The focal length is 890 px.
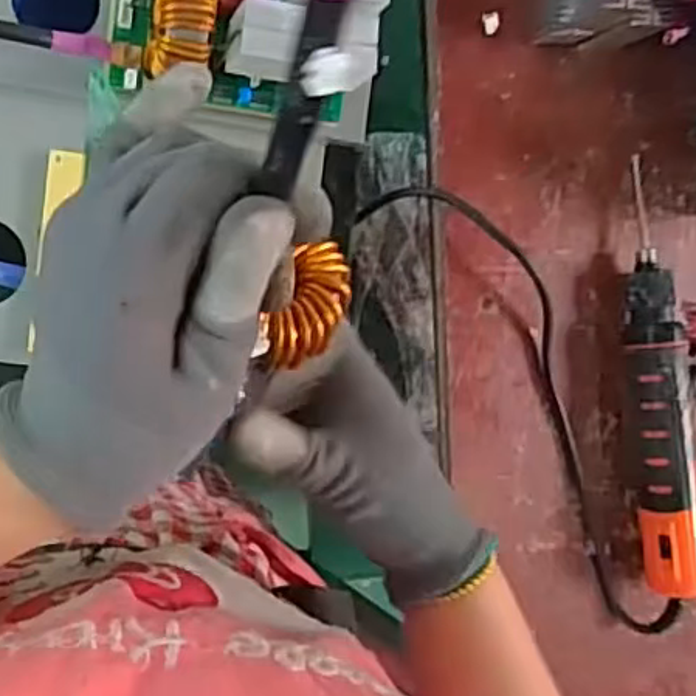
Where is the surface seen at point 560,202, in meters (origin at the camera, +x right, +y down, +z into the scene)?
(0.143, -0.103, 0.688)

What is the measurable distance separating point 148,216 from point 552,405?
492mm

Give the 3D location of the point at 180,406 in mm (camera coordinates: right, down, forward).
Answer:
(-49, 17, 248)

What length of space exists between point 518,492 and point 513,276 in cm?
15.4

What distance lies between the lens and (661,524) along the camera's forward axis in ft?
2.23

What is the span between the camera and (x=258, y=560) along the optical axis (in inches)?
18.95

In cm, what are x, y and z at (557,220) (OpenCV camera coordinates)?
(14.1, -9.0, 68.6)

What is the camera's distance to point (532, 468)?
26.73 inches

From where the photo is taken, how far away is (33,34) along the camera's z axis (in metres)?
0.50

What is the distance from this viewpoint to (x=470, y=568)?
1.317 feet

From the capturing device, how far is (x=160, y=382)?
244 mm

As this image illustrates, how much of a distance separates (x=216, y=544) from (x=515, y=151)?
0.37 m

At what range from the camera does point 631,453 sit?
0.70m

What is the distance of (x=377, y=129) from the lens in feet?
3.61

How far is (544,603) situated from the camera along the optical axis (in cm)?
68.2
